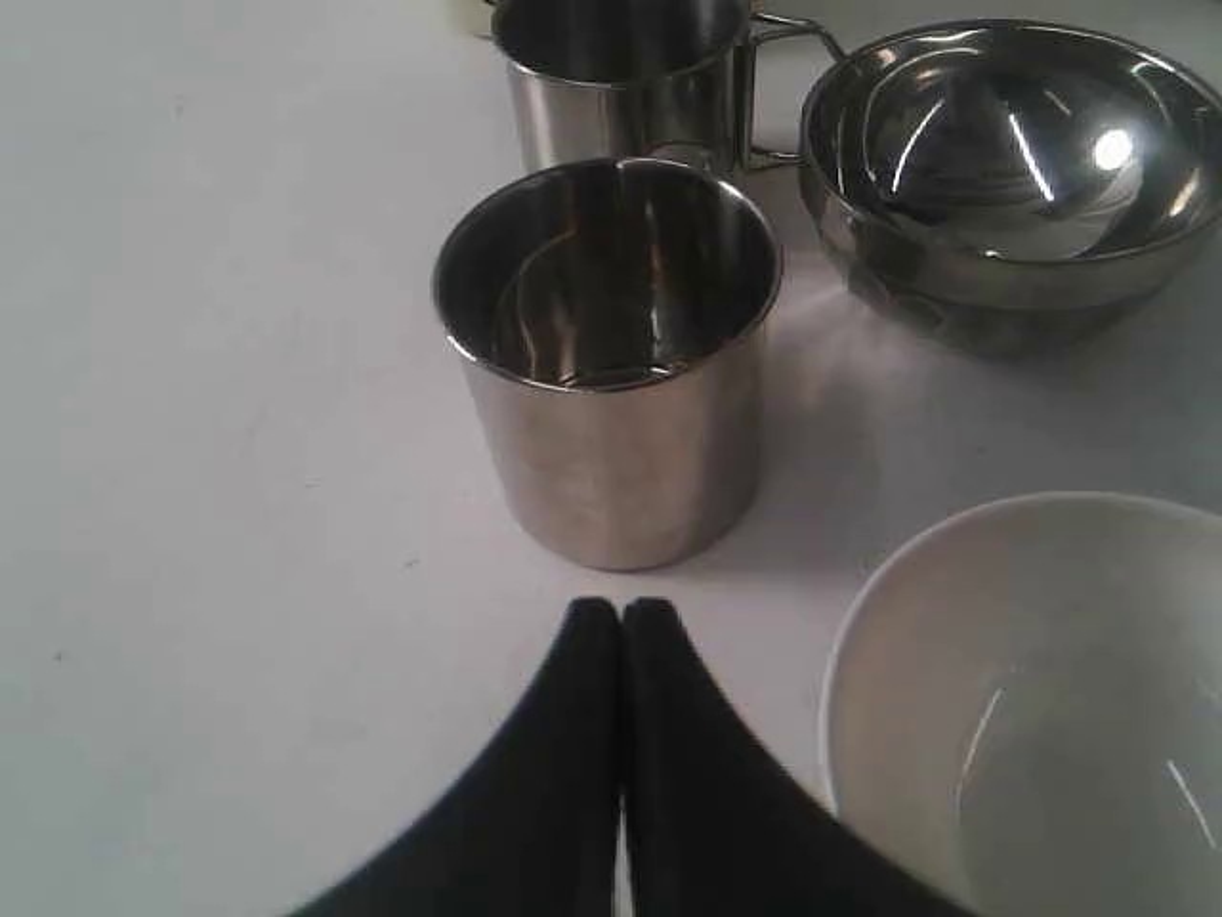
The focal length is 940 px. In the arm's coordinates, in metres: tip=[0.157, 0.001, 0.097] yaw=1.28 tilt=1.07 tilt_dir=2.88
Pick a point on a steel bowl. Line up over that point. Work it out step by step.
Steel bowl: pixel (1012, 180)
Going straight down, the gripper lands at: (639, 890)
Error right in the picture ≈ 0.122 m
Error up in the picture ≈ 0.197 m
Picture right, in the arm's axes = (cos(yaw), sin(yaw)) = (cos(1.28), sin(1.28)) = (0.287, 0.958)
Picture up, in the arm's axes = (-sin(yaw), cos(yaw)) = (-0.958, 0.287)
Move = error right × picture right + error up × picture up = 0.122 × (0.287, 0.958) + 0.197 × (-0.958, 0.287) = (-0.154, 0.173) m
New position = tip + move = (0.157, 0.001) + (-0.154, 0.173) = (0.003, 0.174) m
Length of the move = √((-0.154)² + 0.173²) = 0.232 m
Lined up before the move (within 0.02 m)? 0.232 ≥ 0.02, so no
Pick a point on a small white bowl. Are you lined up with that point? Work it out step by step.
Small white bowl: pixel (1024, 692)
Going straight down, the gripper lands at: (639, 890)
Error right in the picture ≈ 0.088 m
Error up in the picture ≈ 0.039 m
Picture right, in the arm's axes = (cos(yaw), sin(yaw)) = (cos(1.28), sin(1.28)) = (0.287, 0.958)
Picture up, in the arm's axes = (-sin(yaw), cos(yaw)) = (-0.958, 0.287)
Move = error right × picture right + error up × picture up = 0.088 × (0.287, 0.958) + 0.039 × (-0.958, 0.287) = (-0.012, 0.095) m
New position = tip + move = (0.157, 0.001) + (-0.012, 0.095) = (0.145, 0.096) m
Length of the move = √((-0.012)² + 0.095²) = 0.096 m
Lined up (within 0.02 m)? 0.096 ≥ 0.02, so no
